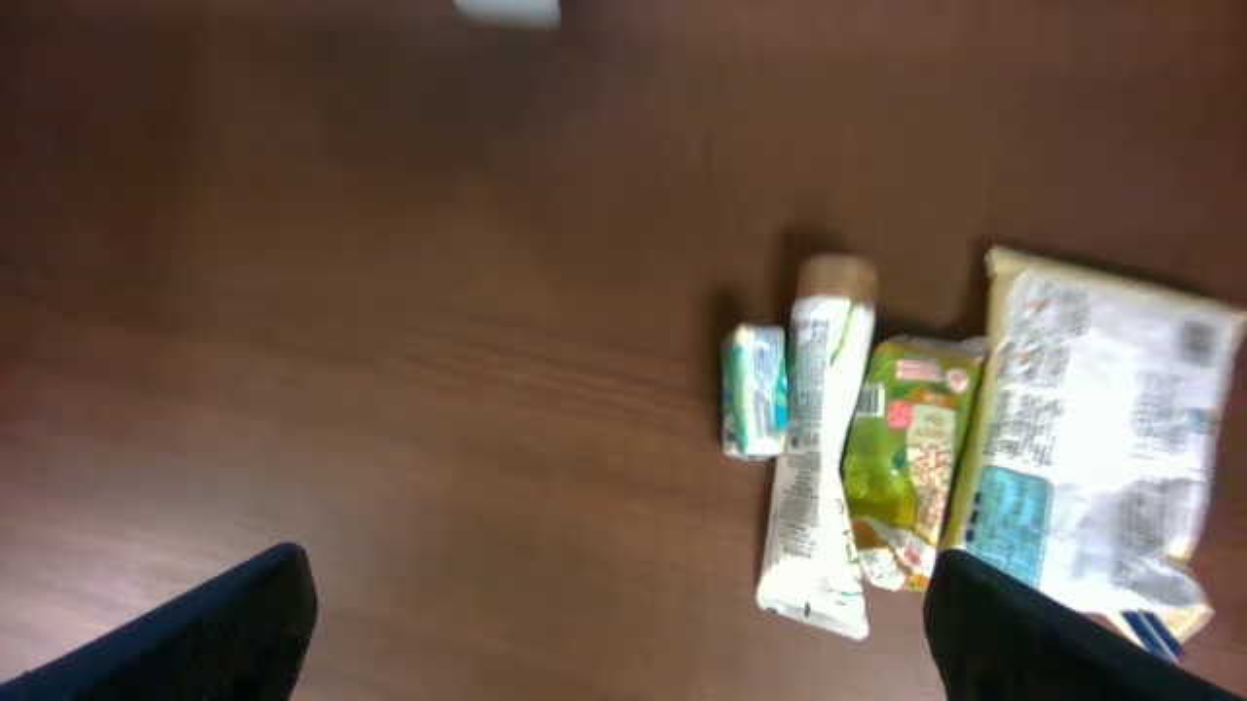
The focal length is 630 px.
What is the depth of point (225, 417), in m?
0.475
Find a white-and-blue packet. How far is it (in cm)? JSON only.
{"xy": [1092, 439], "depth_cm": 33.2}
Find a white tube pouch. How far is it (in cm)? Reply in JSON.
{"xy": [823, 468], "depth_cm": 35.3}
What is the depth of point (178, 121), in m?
0.529
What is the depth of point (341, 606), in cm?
43.6
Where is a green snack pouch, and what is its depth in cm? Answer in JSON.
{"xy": [914, 439], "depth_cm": 34.9}
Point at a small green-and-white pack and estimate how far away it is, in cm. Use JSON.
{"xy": [755, 392], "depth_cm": 36.6}
